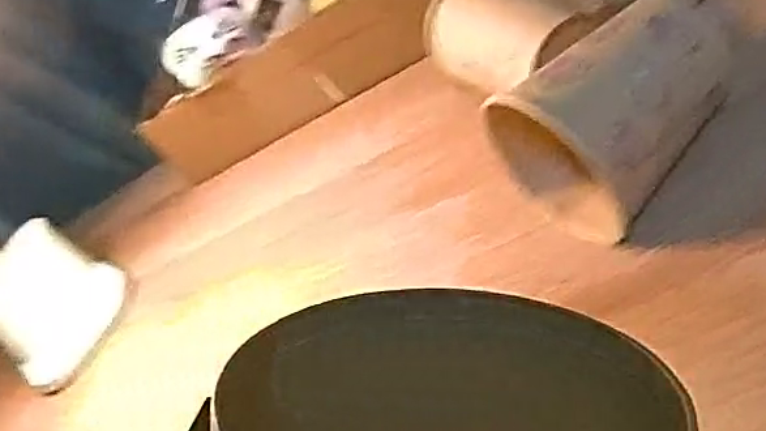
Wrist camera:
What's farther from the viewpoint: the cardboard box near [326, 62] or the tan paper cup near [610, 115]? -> The cardboard box.
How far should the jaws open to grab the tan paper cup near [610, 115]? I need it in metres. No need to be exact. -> Roughly 0.06 m.
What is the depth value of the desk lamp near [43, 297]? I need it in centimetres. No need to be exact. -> Roughly 52 cm.
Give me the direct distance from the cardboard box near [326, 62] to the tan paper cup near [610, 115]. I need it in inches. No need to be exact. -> Roughly 12 in.
